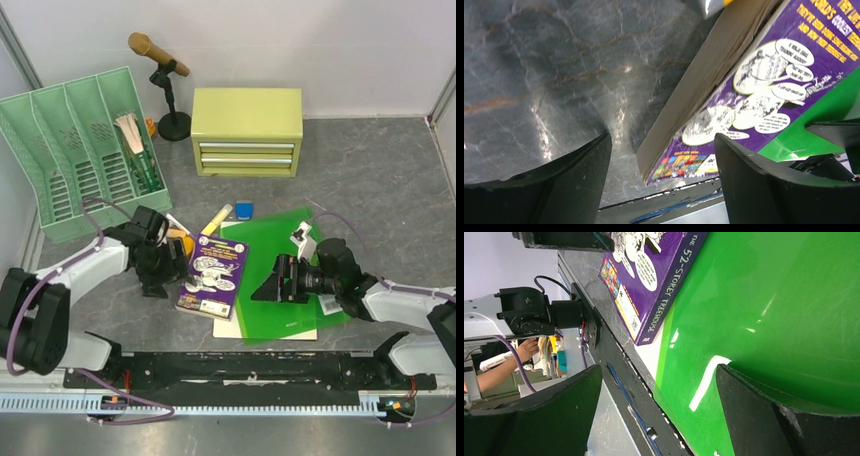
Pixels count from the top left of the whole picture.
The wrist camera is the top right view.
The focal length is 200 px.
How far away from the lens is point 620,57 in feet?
0.367

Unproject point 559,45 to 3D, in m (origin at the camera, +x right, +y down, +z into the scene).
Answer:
(-0.051, -0.032, 0.096)

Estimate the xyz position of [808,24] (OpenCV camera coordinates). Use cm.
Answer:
(7.7, -4.8, 10.7)

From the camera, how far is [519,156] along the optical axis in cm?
13.4

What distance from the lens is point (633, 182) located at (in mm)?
219

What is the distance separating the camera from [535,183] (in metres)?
0.063

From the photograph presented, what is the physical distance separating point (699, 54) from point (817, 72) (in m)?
0.089

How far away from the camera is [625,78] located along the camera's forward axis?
123mm

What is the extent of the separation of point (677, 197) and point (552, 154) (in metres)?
0.210

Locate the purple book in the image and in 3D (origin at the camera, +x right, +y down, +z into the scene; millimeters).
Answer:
[744,93], at (52, -13, 132)

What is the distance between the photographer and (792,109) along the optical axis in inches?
6.78

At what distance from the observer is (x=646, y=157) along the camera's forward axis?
164mm

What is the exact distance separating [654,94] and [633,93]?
1.6 centimetres

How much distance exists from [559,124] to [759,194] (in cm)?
11.8

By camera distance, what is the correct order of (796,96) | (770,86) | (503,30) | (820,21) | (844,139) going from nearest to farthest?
(503,30) < (820,21) < (770,86) < (796,96) < (844,139)

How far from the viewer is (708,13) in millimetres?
113

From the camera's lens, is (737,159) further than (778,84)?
No

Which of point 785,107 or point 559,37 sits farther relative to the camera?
point 785,107
